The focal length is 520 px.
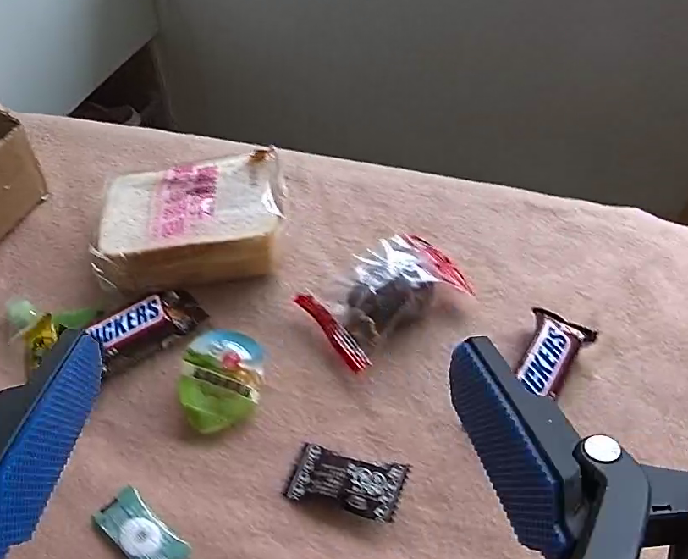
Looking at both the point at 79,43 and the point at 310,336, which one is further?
the point at 79,43

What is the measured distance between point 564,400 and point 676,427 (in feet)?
0.230

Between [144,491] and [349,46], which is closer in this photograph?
[144,491]

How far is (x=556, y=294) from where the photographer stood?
285 millimetres

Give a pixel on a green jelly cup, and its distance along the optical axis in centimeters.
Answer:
(221, 381), 23.8 centimeters

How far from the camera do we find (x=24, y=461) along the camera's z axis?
0.235 feet

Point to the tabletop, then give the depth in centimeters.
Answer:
[648,258], 29.5 centimeters

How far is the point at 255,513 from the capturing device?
0.214 m

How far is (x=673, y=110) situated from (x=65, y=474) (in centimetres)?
85.0

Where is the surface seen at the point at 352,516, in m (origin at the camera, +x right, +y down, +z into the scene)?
(0.007, 0.105, 0.214)

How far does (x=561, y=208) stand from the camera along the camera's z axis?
1.065 feet

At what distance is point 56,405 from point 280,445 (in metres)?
0.160

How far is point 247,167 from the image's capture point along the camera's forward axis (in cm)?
30.1

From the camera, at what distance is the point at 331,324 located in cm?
26.5

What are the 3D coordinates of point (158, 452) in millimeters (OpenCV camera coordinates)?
(-85, 86, 230)

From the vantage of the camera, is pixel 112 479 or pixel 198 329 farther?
pixel 198 329

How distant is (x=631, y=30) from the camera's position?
1.919 feet

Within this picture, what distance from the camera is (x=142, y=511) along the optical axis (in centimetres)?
20.4

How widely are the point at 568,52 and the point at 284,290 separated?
23.28 inches
